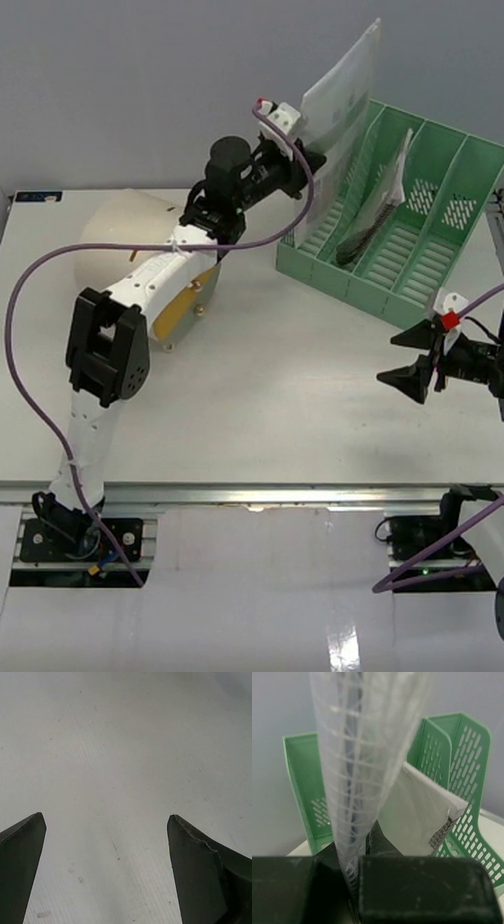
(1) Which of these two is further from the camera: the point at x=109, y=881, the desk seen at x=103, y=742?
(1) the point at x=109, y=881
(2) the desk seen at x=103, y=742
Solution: (2) the desk seen at x=103, y=742
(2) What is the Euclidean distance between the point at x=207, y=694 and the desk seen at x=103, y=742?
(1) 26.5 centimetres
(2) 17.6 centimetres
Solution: (2) 17.6 centimetres
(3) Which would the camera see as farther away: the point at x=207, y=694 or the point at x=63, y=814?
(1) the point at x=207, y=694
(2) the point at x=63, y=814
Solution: (1) the point at x=207, y=694
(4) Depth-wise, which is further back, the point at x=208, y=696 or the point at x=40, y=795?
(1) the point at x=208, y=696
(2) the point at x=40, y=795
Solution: (1) the point at x=208, y=696
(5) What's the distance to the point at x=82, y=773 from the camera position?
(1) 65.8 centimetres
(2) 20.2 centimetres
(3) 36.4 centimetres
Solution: (3) 36.4 centimetres
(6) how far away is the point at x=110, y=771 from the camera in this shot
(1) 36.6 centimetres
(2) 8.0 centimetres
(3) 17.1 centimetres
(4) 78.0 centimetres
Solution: (1) 36.6 centimetres
